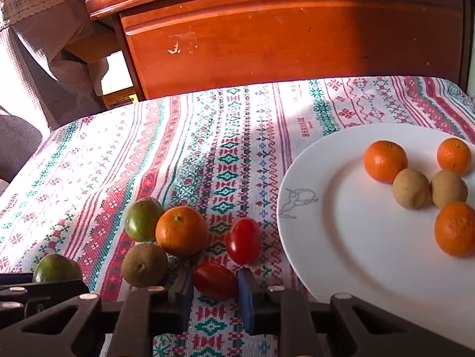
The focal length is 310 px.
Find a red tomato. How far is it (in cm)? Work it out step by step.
Position in the image: (214, 280)
Edge pixels: (215, 262), (215, 300)
Span in pixels = 300 - 262 = 38 px
True span ≈ 2.1 cm
Depth = focal length · true span / span in pixels = 310 · 2.1 / 38 = 17.1 cm
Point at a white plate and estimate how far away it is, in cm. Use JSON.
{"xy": [362, 255], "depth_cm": 16.1}
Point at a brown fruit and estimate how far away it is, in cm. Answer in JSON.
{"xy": [143, 264], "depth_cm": 17.0}
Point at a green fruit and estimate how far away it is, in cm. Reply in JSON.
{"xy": [143, 218], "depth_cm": 20.1}
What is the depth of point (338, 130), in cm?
25.9
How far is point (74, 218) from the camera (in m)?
0.24
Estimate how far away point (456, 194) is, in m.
0.15
